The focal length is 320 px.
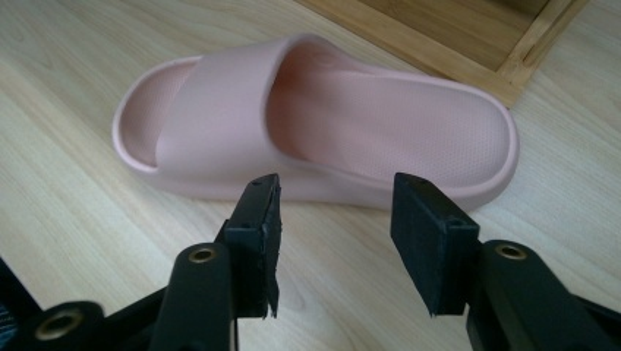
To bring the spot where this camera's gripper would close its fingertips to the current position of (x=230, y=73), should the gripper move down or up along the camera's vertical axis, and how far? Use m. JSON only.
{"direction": "up", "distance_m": 0.060}

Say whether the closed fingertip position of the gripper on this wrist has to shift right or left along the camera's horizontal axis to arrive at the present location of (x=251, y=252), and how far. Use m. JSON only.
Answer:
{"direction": "left", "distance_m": 0.022}

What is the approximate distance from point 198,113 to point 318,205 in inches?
3.82

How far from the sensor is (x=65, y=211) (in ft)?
0.78

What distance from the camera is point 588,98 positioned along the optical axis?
217 millimetres

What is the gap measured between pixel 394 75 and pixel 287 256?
0.14 m

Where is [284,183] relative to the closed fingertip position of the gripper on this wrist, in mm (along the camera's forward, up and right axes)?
(81, 1, -24)

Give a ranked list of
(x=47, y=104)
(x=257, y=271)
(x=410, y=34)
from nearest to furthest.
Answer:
(x=257, y=271) → (x=410, y=34) → (x=47, y=104)

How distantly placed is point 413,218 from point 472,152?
0.12 metres

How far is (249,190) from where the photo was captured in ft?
0.31

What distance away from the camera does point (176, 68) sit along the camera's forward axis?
222 mm

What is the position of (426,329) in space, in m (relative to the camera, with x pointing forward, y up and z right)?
(0.189, -0.092, 0.070)

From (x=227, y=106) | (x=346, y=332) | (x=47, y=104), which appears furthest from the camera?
(x=47, y=104)

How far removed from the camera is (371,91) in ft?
0.68

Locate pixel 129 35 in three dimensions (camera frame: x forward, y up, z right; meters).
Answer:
(0.281, 0.124, -0.160)

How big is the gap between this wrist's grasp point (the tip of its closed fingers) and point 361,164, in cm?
8.6

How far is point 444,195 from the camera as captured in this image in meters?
0.09

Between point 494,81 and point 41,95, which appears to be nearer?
point 494,81

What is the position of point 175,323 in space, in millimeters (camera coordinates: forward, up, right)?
(51, -24, -22)

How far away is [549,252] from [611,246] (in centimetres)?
3.5

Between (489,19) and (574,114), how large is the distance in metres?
0.09

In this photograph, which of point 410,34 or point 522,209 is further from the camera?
point 410,34

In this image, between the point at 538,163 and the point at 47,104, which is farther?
the point at 47,104

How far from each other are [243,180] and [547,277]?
152 mm

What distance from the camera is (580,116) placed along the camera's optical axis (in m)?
0.21

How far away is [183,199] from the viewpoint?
0.23m

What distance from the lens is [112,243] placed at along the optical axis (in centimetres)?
22.7
